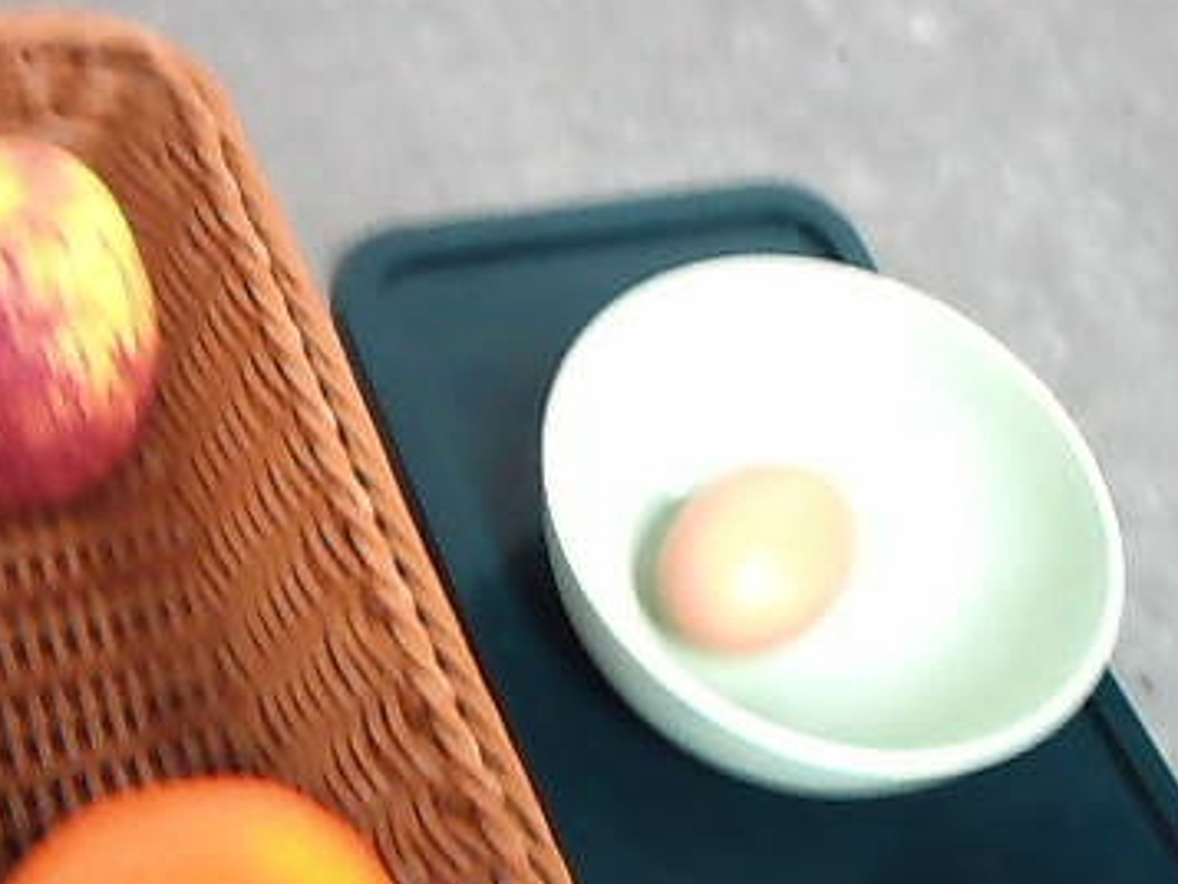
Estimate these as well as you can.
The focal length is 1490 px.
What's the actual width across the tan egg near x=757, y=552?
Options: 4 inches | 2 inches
2 inches

